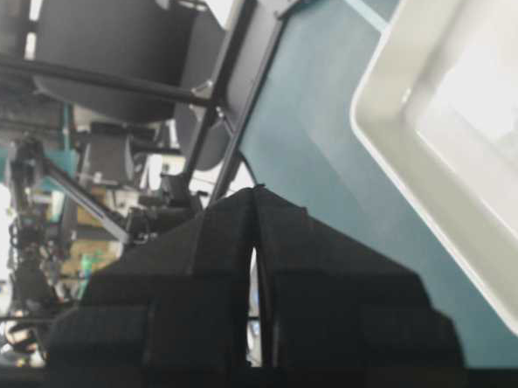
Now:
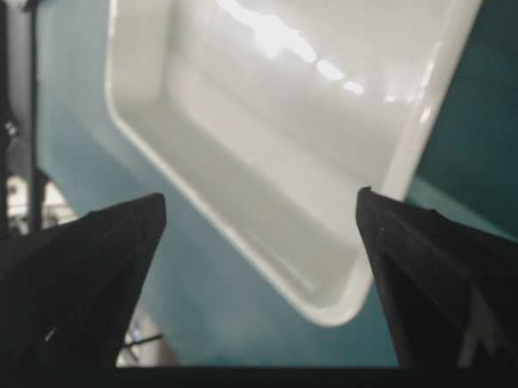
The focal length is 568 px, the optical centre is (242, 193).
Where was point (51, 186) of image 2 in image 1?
[243, 169]
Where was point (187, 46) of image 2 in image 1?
[439, 84]
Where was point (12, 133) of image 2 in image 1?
[220, 116]
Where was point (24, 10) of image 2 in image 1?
[279, 18]
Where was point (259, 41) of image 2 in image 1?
[517, 95]
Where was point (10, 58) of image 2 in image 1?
[242, 53]
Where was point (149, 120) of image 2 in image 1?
[383, 136]
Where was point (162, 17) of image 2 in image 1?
[424, 54]
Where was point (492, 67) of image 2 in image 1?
out of view
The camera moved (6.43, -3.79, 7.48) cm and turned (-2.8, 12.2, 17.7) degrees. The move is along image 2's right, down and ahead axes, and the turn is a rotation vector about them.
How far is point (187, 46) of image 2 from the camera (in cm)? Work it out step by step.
Same point in image 1: (439, 84)
Lens distortion: small
Without the rotation = (439, 84) rotated by (2.8, -12.2, -17.7) degrees = (270, 25)
Parallax in x = 270 − 187 = 83 px
Pixels from centre = 270 − 242 = 28 px
Depth = (focal length × move right − pixels from centre × move ahead) ÷ parallax = (568 × 6.43 − 28 × 7.48) ÷ 83 = (3652.24 − 209.44) ÷ 83 = 3442.8 ÷ 83 = 41.5 cm
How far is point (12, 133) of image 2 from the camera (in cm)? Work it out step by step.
Same point in image 1: (220, 116)
Lens distortion: small
Without the rotation = (220, 116) rotated by (2.8, -12.2, -17.7) degrees = (69, 115)
Parallax in x = 69 − 12 = 57 px
Pixels from centre = 69 − 242 = -173 px
Depth = (focal length × move right − pixels from centre × move ahead) ÷ parallax = (568 × 6.43 − (-173) × 7.48) ÷ 57 = (3652.24 − (-1294.04)) ÷ 57 = 4946.28 ÷ 57 = 86.8 cm
